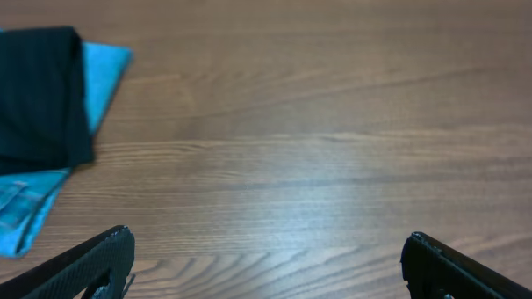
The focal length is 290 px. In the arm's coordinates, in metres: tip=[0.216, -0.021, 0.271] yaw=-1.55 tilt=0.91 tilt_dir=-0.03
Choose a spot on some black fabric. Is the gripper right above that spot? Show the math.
Black fabric: at (39, 141)
Spot straight below the gripper: (254, 270)
Offset right in the picture ≈ -0.269 m
Offset up in the picture ≈ 0.139 m
Picture right, in the arm's axes = (cos(yaw), sin(yaw)) = (cos(-1.55), sin(-1.55)) = (0.021, -1.000)
Picture up, in the arm's axes = (-sin(yaw), cos(yaw)) = (1.000, 0.021)
Move = offset right * picture right + offset up * picture up = -0.269 * (0.021, -1.000) + 0.139 * (1.000, 0.021) = (0.133, 0.272) m
New position = tip + move = (0.216, -0.021) + (0.133, 0.272) = (0.349, 0.251) m
Distance to move = sqrt(0.133^2 + 0.272^2) = 0.303 m
Lined up (within 0.02 m)? 0.303 >= 0.02, so no
